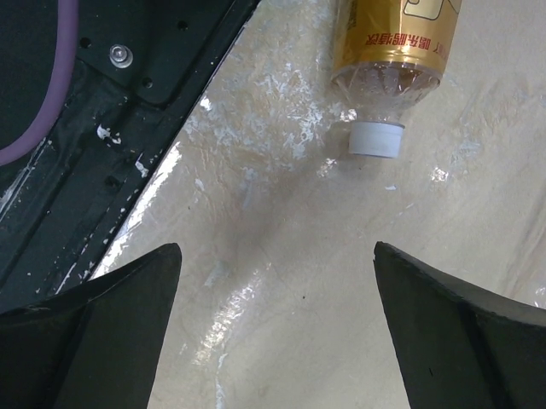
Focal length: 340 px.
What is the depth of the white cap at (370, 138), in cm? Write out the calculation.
Actual size ≈ 2.9 cm
Opposite edges: (350, 136), (400, 142)
Size in the image = √((400 - 350)² + (142 - 136)²) = 50 px
Distance from the camera = focal length · actual size / size in the image = 340 · 2.9 / 50 = 19.7 cm
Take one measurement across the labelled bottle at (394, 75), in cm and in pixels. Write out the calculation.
Actual size ≈ 6.0 cm
Opposite edges: (333, 69), (440, 80)
Size in the image = √((440 - 333)² + (80 - 69)²) = 108 px
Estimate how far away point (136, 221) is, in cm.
21.8
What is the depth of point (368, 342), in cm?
24.8
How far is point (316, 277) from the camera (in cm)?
23.7
